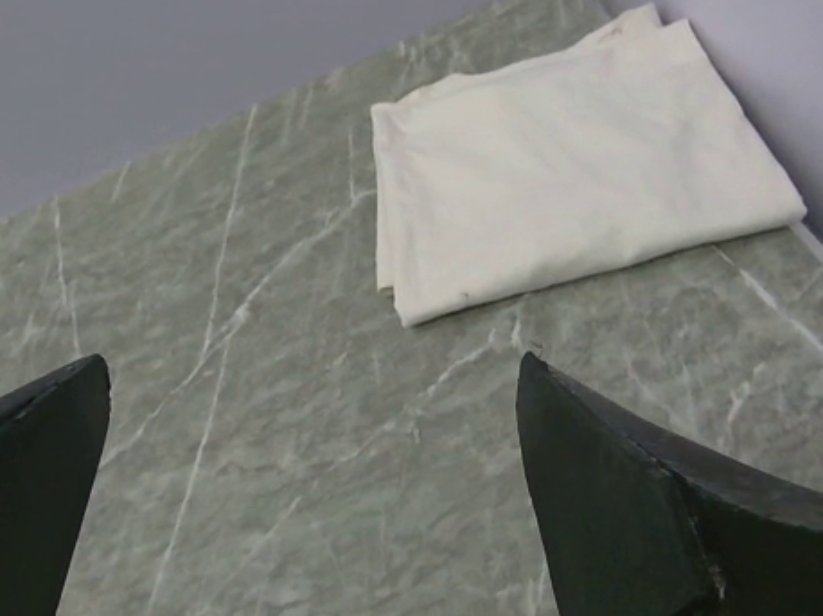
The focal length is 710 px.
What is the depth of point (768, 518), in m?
0.07
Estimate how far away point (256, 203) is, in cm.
63.5
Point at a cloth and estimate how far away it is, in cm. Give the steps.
Location: (601, 157)
Edges: (379, 206), (740, 109)
Apparent size = sqrt((740 - 379)^2 + (206 - 109)^2) = 374 px
Real size ≈ 25.8 cm
Distance from the camera = focal length * real size / apparent size = 710 * 25.8 / 374 = 49.0 cm
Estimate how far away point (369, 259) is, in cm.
54.6
